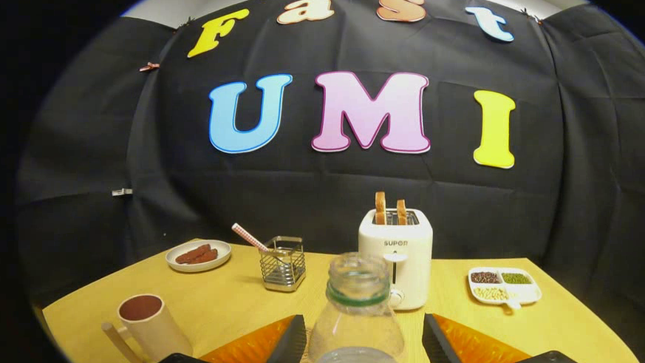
Question: Which sits further from the lens, the surface at x=281, y=333 or the wooden table at x=243, y=299?
Answer: the wooden table at x=243, y=299

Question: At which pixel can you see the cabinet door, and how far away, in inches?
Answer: no cabinet door visible

